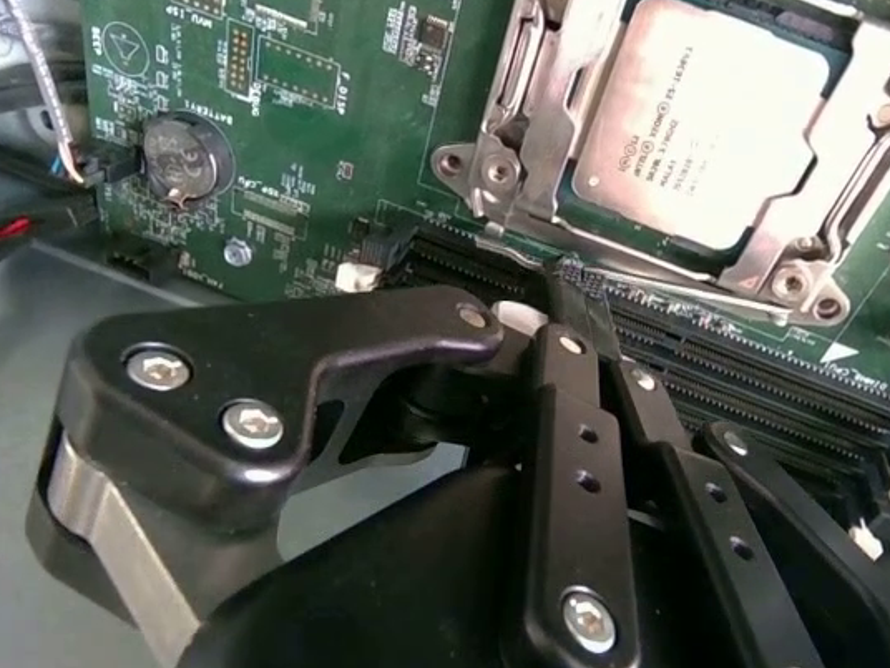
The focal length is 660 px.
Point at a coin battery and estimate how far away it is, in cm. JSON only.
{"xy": [176, 160], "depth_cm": 16.4}
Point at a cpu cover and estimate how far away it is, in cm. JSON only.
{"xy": [542, 100], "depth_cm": 13.6}
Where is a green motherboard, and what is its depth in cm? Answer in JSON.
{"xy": [303, 92], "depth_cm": 15.4}
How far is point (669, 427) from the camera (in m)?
0.12
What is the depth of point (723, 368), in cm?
16.5
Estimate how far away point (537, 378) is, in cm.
10.9
